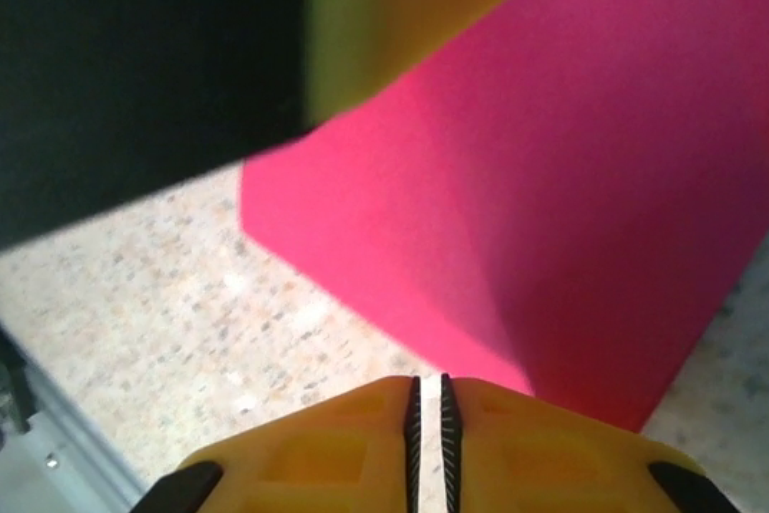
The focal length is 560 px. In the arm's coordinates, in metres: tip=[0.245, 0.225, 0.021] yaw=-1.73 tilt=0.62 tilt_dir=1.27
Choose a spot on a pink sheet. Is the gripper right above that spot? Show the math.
Pink sheet: pixel (546, 207)
Going straight down, the gripper lands at: (480, 353)
Error right in the picture ≈ 0.011 m
Error up in the picture ≈ 0.033 m
Picture right, in the arm's axes = (cos(yaw), sin(yaw)) = (cos(-1.73), sin(-1.73)) = (-0.159, -0.987)
Picture up, in the arm's axes = (-sin(yaw), cos(yaw)) = (0.987, -0.159)
Move = error right × picture right + error up × picture up = 0.011 × (-0.159, -0.987) + 0.033 × (0.987, -0.159) = (0.031, -0.016) m
Target = tip + move = (0.245, 0.225) + (0.031, -0.016) = (0.276, 0.209) m
Distance to move = √(0.031² + (-0.016)²) = 0.035 m
Lined up (within 0.02 m)? 0.035 ≥ 0.02, so no
